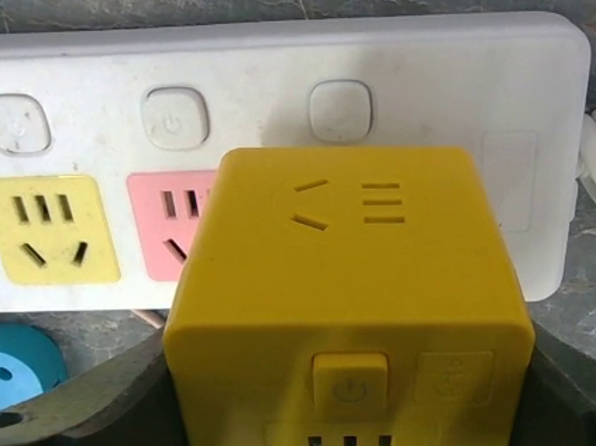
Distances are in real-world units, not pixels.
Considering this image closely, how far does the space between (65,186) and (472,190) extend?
0.11 meters

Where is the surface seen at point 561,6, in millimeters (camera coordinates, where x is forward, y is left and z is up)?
(162, -73, 60)

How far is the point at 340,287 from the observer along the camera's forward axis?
9.9 centimetres

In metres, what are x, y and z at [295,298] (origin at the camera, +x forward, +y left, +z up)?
(0.098, 0.000, -0.012)

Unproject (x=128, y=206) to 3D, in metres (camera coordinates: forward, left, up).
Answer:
(0.171, 0.045, 0.004)

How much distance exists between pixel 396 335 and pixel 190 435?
4.2cm

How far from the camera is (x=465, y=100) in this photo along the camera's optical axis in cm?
14.7

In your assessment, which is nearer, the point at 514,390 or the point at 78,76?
the point at 514,390

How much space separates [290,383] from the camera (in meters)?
0.10

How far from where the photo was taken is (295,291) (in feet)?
0.32

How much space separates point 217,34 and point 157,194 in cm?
4.5

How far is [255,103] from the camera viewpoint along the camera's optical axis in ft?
0.50

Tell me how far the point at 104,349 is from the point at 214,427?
5.54 inches

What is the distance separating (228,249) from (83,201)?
0.08 metres

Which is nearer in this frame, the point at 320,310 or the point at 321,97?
the point at 320,310

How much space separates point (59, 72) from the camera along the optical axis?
0.16 meters

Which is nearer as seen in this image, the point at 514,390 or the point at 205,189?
the point at 514,390

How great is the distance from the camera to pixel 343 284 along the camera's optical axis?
99mm

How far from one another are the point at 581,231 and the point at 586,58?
0.07 m

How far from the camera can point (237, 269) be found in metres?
0.10

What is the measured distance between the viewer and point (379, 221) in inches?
4.47

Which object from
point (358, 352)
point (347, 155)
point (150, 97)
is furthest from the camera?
point (150, 97)

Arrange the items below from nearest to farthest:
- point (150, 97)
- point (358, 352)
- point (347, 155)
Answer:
point (358, 352), point (347, 155), point (150, 97)
